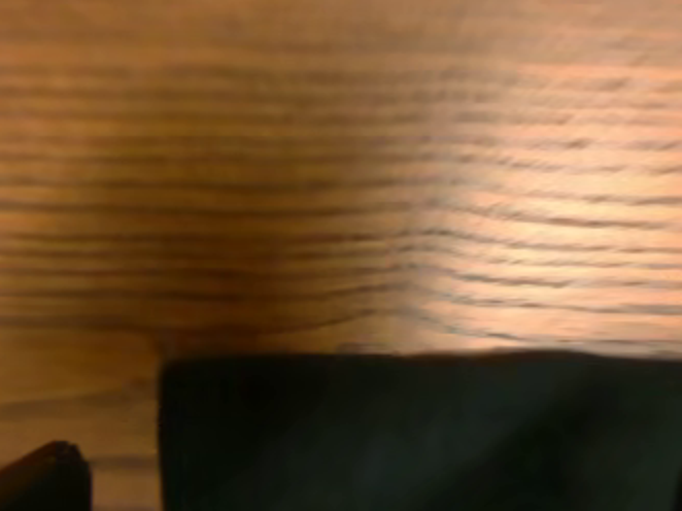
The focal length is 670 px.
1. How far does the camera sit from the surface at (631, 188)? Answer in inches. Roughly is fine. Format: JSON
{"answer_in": 5}
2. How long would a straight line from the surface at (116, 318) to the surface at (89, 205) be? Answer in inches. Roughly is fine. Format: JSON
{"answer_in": 1}
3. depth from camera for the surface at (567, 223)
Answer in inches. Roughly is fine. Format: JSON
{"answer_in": 5}
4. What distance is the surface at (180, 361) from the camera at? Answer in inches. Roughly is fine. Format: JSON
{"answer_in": 5}
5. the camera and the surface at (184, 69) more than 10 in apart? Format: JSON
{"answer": false}
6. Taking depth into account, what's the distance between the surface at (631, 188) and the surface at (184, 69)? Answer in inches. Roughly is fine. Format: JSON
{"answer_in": 4}
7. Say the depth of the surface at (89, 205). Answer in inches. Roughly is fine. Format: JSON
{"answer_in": 5}
